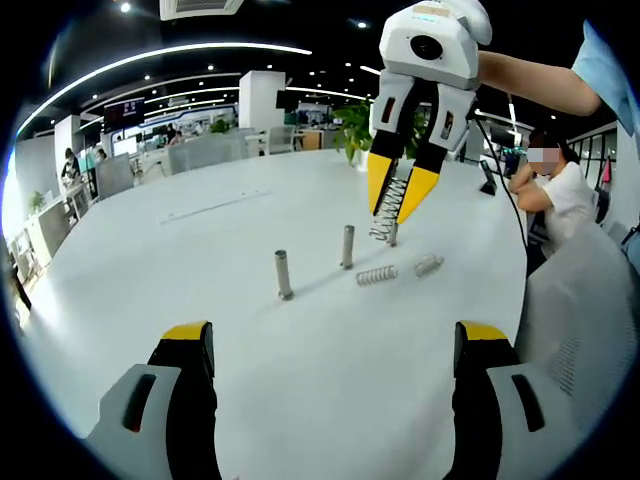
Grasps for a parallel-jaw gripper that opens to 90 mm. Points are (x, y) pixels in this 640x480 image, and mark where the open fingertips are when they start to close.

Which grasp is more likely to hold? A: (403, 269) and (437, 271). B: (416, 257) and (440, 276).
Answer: B

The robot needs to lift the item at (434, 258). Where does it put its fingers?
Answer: [[420, 260], [437, 273]]

